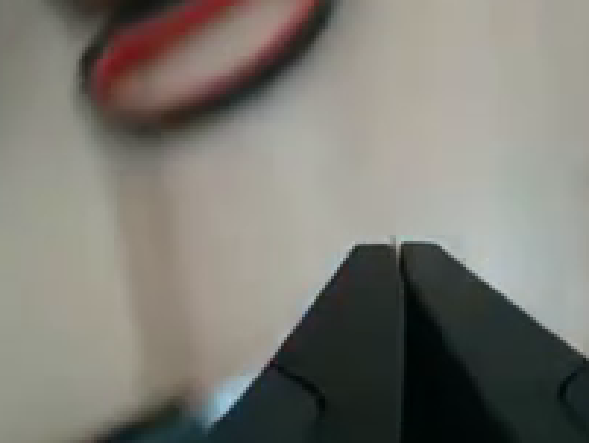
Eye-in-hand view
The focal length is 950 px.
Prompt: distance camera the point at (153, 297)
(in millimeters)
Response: The point at (153, 297) sits about 232 millimetres away.

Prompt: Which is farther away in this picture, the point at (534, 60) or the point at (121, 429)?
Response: The point at (534, 60) is the farther one.

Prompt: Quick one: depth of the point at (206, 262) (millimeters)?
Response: Somewhere near 234 millimetres.

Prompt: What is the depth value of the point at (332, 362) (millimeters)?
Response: That's 77 millimetres.

